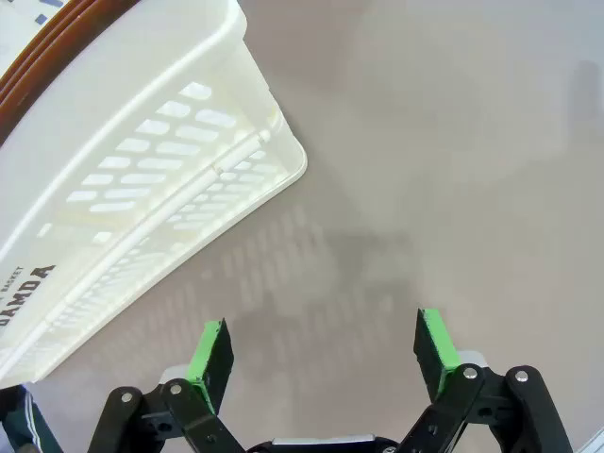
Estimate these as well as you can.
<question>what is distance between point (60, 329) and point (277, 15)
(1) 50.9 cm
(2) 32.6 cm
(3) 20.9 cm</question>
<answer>2</answer>
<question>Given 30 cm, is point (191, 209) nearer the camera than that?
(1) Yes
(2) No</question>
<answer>1</answer>
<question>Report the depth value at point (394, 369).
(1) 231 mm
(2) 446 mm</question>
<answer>1</answer>
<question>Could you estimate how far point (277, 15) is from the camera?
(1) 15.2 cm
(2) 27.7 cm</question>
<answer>2</answer>
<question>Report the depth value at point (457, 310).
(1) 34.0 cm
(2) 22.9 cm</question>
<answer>2</answer>
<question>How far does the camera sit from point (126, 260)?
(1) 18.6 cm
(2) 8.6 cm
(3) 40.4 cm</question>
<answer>1</answer>
